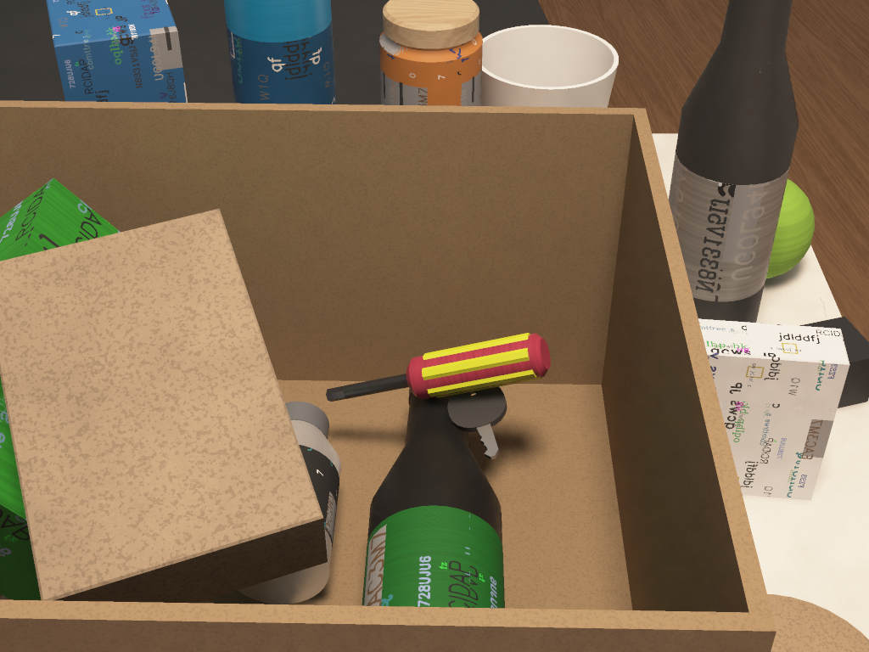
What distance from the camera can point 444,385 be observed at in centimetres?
57.0

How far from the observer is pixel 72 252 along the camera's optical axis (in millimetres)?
448

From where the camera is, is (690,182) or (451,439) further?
(690,182)

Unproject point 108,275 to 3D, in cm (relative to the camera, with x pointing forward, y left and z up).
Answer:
(44.2, 12.0, 1.9)

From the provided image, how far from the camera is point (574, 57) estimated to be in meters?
0.791

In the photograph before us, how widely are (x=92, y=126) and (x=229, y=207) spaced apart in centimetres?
7.5

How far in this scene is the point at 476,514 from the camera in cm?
51.4

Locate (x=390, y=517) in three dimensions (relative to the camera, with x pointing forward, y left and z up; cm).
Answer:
(51.3, 1.9, -8.2)

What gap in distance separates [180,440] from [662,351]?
0.192m

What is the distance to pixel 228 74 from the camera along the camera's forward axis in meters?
0.967

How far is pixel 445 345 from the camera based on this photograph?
648 millimetres

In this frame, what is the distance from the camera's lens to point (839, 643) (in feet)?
1.727

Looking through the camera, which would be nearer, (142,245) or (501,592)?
(142,245)

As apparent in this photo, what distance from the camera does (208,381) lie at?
1.367 ft

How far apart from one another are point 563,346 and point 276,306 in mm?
155

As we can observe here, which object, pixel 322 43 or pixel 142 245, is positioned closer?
pixel 142 245

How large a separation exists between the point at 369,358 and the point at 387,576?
18.7 centimetres
